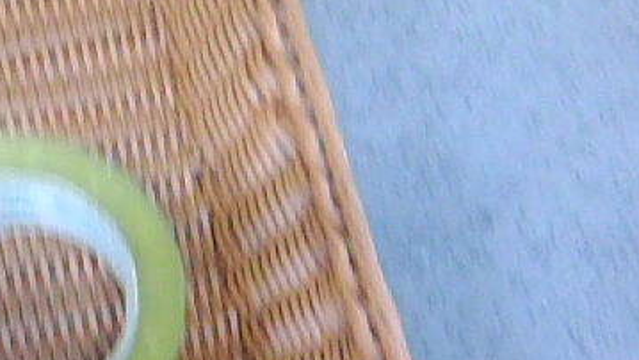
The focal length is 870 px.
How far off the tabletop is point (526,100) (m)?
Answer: Its height is 0.000 m.
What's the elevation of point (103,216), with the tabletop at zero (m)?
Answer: Its height is 0.064 m.
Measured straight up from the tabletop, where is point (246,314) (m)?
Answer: It's 0.017 m up.
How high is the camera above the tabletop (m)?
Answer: It's 0.322 m up.
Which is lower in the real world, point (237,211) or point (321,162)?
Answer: Point (237,211) is lower.
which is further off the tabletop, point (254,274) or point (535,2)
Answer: Point (254,274) is higher.
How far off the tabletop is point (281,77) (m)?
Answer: Its height is 0.065 m.
